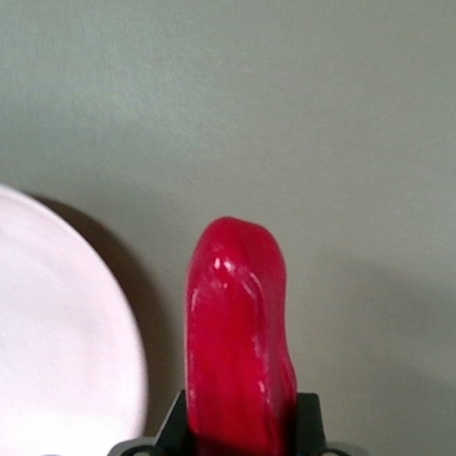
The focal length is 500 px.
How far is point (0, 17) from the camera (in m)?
0.256
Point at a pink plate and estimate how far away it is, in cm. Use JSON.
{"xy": [5, 352], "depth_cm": 27.3}
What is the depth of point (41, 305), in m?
0.268
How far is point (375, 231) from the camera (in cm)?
25.2
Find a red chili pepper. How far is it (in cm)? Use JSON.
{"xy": [242, 391], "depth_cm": 12.3}
